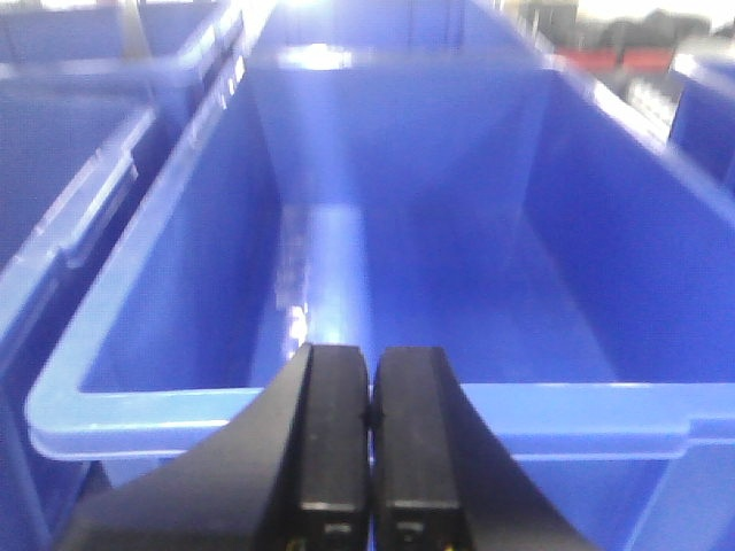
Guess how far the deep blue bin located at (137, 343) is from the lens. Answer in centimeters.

26.7 cm from the camera.

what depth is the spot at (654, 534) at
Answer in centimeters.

About 26.1 cm.

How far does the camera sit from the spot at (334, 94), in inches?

The spot at (334, 94) sits about 23.5 in away.

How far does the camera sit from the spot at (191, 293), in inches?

The spot at (191, 293) sits about 13.9 in away.

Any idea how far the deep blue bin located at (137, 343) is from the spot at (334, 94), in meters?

It's about 0.398 m.

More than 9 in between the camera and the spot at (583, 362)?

Yes.

